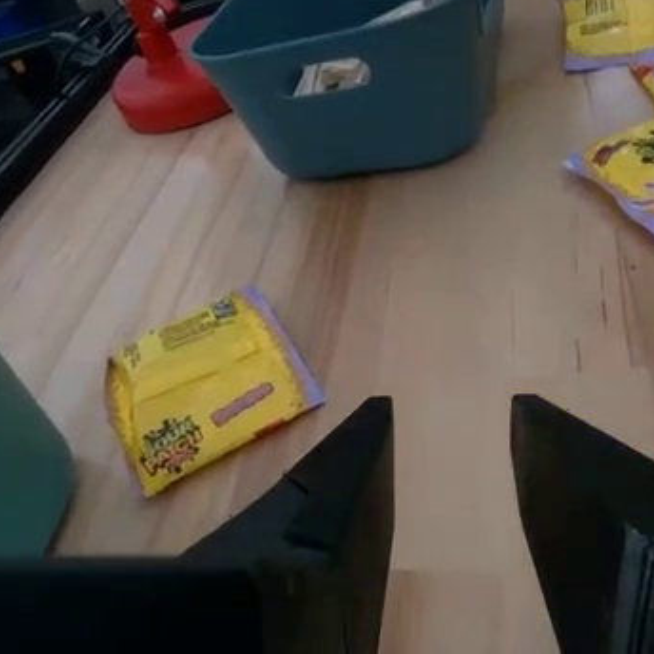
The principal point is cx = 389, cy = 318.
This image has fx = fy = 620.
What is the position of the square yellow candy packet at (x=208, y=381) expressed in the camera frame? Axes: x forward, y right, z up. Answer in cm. (23.7, -6.9, -2.5)
